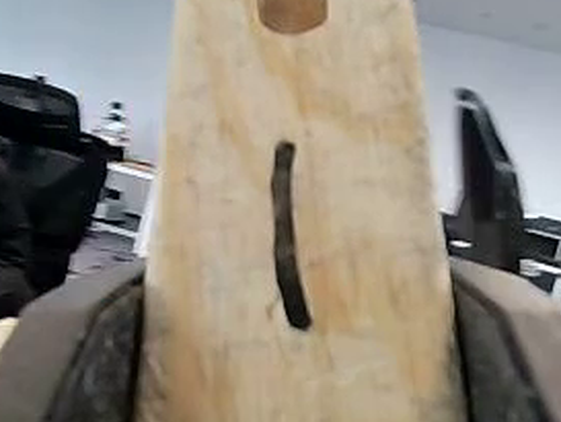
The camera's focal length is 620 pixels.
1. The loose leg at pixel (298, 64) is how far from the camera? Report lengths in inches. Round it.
About 4in
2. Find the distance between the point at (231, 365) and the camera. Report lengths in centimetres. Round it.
About 8cm
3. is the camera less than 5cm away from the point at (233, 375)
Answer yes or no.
No
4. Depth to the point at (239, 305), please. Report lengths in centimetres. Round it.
About 8cm
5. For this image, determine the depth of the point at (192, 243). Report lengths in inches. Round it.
About 3in
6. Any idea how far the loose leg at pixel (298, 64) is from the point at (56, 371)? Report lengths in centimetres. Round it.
About 6cm
